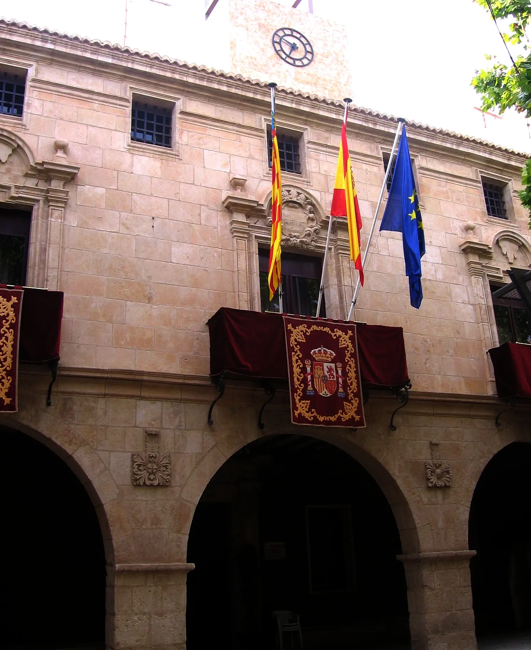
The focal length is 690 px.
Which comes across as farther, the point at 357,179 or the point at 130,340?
the point at 357,179

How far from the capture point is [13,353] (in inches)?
375

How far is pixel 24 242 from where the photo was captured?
11188 mm

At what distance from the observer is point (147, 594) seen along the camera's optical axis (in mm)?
9930

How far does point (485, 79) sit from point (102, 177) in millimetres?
7241

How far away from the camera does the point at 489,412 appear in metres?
13.6

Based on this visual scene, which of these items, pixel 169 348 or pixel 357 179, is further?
pixel 357 179

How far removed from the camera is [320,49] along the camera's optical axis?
24.2m

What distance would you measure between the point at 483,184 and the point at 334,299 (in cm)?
581

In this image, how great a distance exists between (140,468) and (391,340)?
4.87m

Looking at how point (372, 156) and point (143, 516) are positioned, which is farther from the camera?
point (372, 156)

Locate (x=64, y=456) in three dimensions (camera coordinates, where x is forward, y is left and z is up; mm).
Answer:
(10172, 2962, -1936)

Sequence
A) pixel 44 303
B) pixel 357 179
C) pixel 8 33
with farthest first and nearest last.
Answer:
pixel 357 179 > pixel 8 33 > pixel 44 303

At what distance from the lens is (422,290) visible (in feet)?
43.2

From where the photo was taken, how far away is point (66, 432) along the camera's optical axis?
33.2 ft

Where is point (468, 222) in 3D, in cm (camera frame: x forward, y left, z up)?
(1523, -449, 226)

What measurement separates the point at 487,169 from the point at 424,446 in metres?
7.26

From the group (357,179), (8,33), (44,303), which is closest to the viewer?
(44,303)

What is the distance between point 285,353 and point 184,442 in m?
2.14

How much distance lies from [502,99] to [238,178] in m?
5.04

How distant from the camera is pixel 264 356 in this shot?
36.2ft

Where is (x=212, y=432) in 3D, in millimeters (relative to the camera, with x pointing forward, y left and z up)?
(11125, 854, -1734)

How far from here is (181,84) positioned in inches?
518
